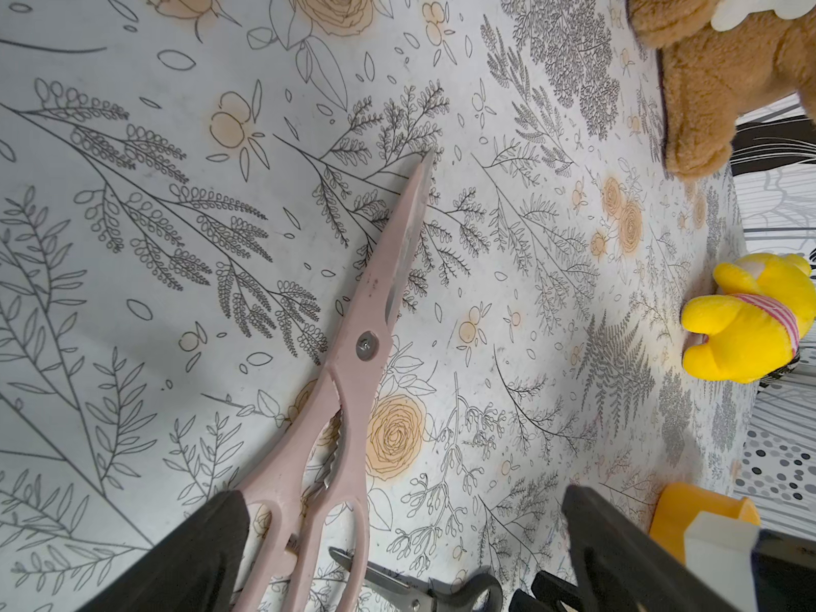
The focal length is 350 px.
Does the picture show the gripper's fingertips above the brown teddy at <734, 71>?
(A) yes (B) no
(B)

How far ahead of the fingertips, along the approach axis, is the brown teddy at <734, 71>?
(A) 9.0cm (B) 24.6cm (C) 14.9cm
(B)

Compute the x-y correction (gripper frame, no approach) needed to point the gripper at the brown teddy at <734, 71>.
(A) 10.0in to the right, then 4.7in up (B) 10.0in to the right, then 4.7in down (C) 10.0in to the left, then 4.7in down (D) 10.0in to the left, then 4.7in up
(A)

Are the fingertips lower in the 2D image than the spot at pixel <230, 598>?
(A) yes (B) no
(B)

